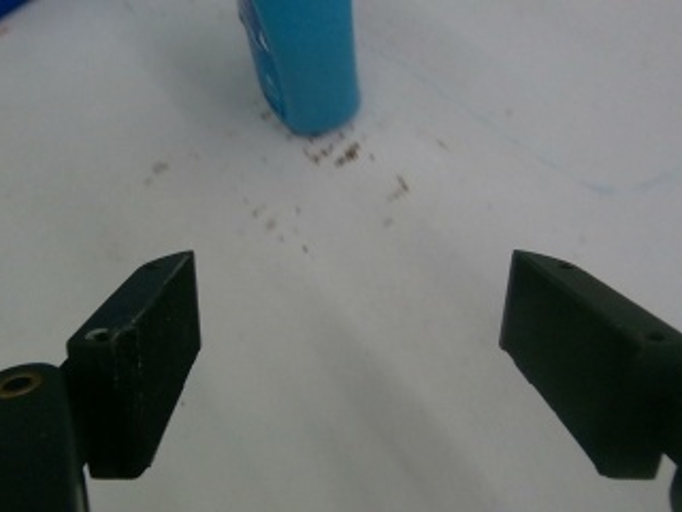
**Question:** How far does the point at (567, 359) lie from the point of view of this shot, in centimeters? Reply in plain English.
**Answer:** From the lens, the point at (567, 359) is about 8.4 centimeters away.

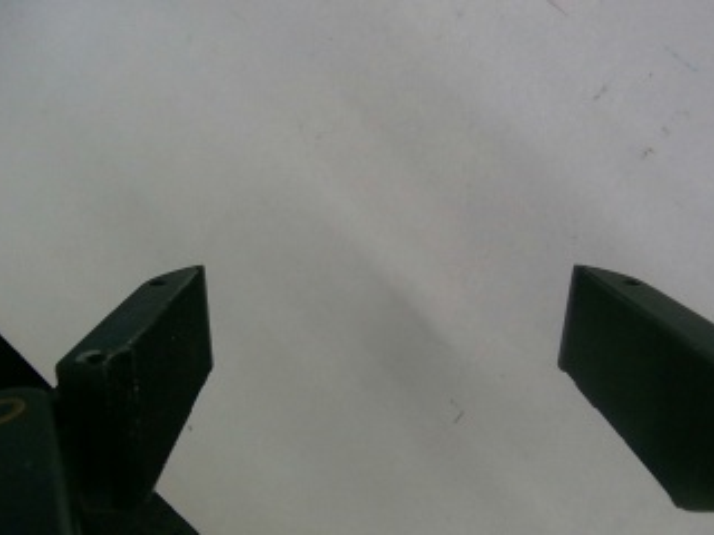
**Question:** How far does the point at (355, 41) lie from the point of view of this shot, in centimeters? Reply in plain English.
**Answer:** From the lens, the point at (355, 41) is about 18.5 centimeters away.

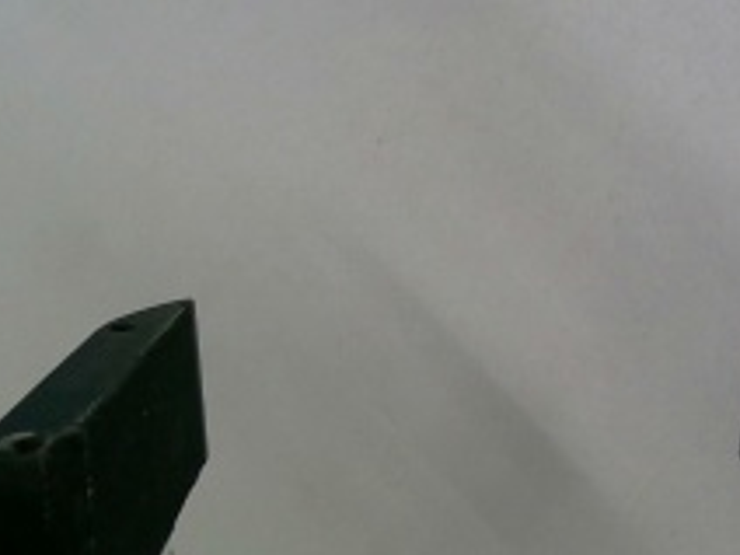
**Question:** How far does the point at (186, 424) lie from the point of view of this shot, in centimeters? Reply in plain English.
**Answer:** From the lens, the point at (186, 424) is about 9.7 centimeters away.

